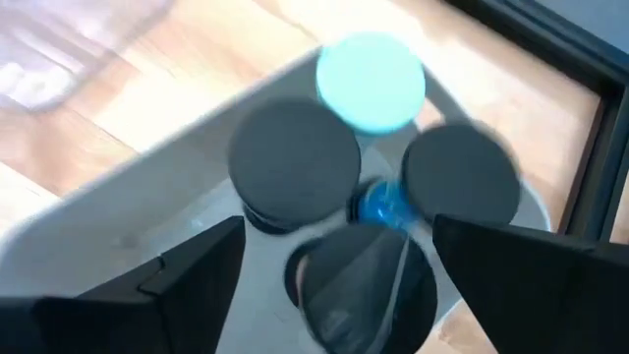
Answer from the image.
Question: The black round knob @ (293, 157) less wide than 10 cm?
Answer: yes

Question: How far does the black round knob @ (293, 157) lie from the point of view of this shot?
Answer: 11.1 cm.

